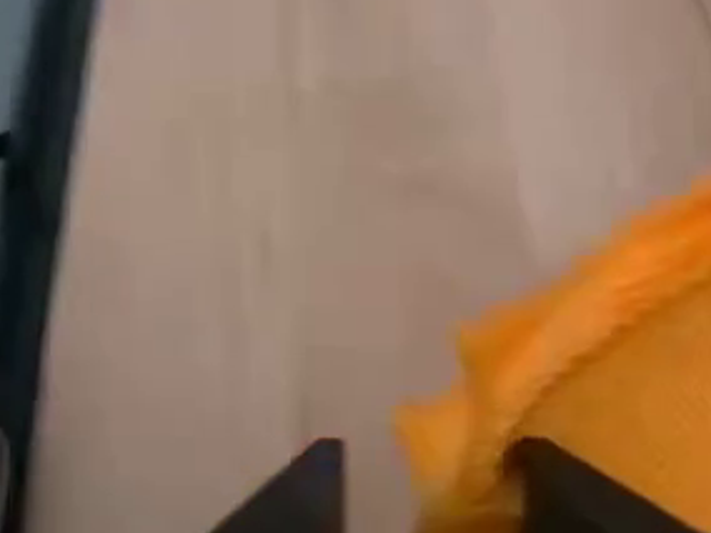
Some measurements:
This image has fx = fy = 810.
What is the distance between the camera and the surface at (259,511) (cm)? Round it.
8 centimetres.
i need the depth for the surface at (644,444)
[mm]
124 millimetres.
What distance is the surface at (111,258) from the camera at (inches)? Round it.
7 inches.
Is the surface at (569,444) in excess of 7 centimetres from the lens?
Yep.
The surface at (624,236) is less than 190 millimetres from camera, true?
Yep.
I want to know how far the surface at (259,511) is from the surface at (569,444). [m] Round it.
0.06 metres.
